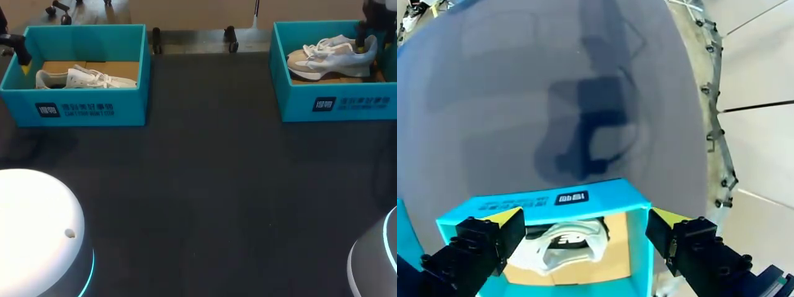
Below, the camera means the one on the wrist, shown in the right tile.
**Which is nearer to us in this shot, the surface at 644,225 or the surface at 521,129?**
surface at 644,225

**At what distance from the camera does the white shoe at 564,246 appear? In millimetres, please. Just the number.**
304

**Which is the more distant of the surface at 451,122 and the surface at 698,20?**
surface at 698,20

